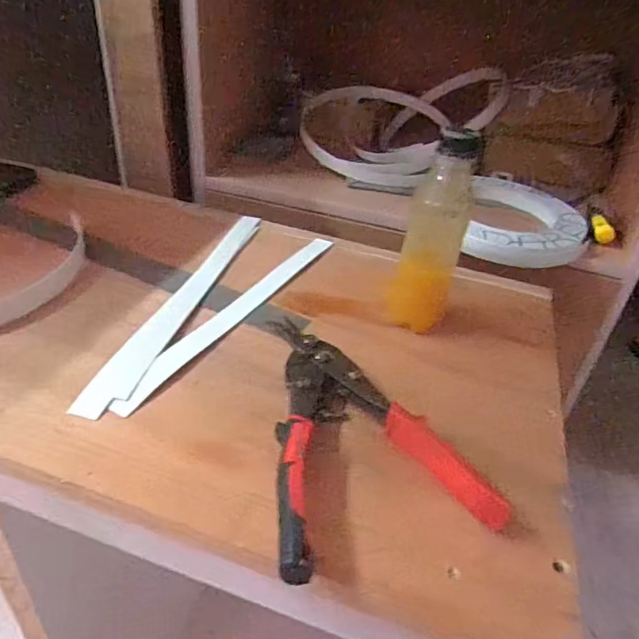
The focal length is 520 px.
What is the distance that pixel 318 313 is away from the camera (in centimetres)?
48.9

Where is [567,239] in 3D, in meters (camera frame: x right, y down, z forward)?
(0.357, -0.116, 0.744)

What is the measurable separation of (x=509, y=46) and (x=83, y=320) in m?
0.933

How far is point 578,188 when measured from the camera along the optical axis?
36.94 inches

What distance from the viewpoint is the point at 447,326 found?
1.615 ft

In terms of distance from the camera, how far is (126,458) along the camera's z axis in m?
0.336

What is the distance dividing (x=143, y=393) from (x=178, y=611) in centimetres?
80.8

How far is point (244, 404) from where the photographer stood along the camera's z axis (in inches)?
15.12

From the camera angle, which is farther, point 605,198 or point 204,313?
point 605,198

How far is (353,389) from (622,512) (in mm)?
1208

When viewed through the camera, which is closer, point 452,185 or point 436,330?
point 452,185

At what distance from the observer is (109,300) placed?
1.574 ft

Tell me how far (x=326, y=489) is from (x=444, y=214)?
9.24 inches

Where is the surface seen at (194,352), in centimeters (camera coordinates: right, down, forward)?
(-10.3, 2.7, 42.5)

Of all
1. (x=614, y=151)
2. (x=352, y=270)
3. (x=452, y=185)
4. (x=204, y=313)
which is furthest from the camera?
(x=614, y=151)

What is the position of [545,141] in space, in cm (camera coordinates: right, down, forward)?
(40.8, -32.2, 93.4)

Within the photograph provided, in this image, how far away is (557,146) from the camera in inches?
36.75

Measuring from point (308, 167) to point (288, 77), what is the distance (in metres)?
0.158

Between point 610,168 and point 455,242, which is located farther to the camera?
point 610,168

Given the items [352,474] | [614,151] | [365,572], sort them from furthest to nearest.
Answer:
[614,151]
[352,474]
[365,572]

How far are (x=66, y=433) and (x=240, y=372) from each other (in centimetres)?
12.9

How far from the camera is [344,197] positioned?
927 millimetres

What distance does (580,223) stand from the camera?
770mm
